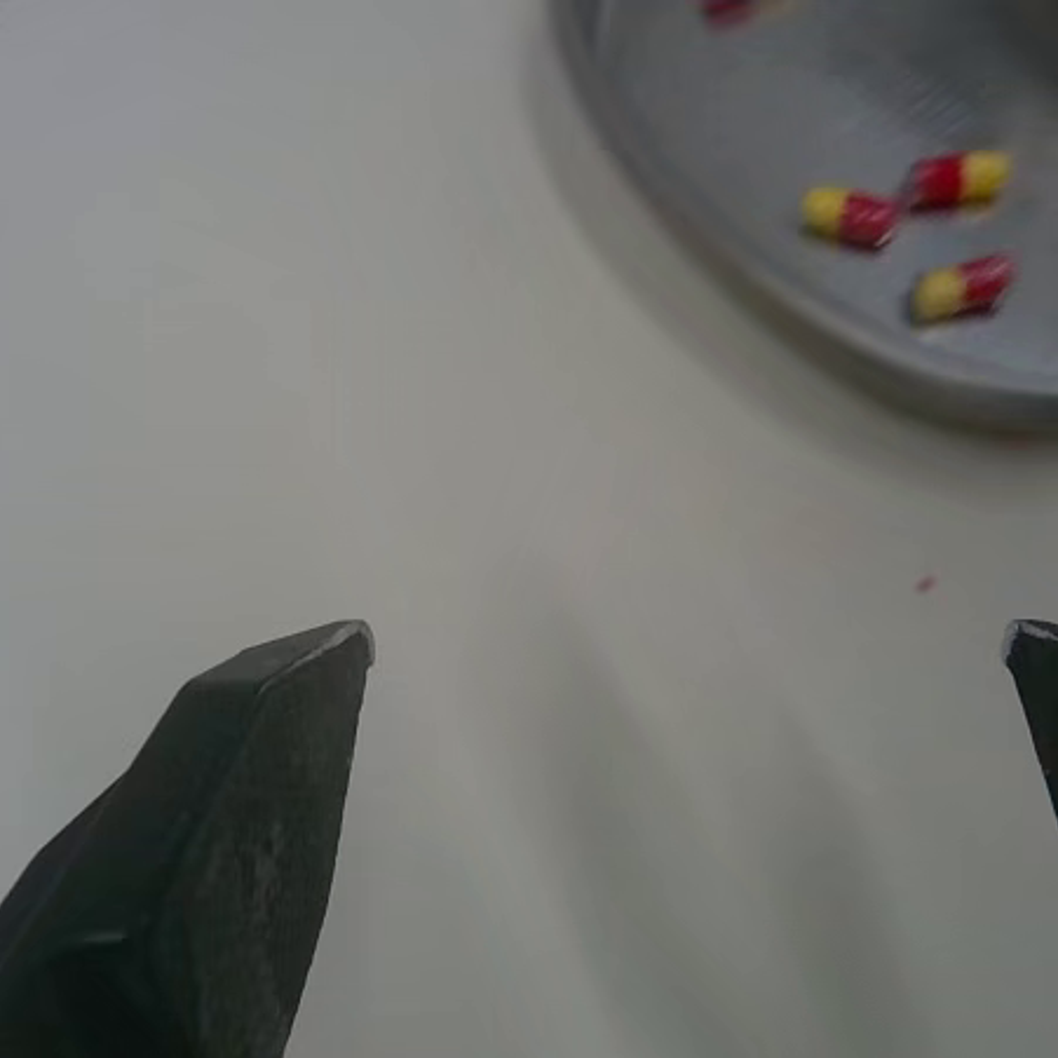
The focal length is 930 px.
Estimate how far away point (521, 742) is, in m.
0.155
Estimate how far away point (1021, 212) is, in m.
0.177
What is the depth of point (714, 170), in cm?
18.5
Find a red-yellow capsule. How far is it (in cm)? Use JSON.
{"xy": [962, 177], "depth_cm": 18.0}
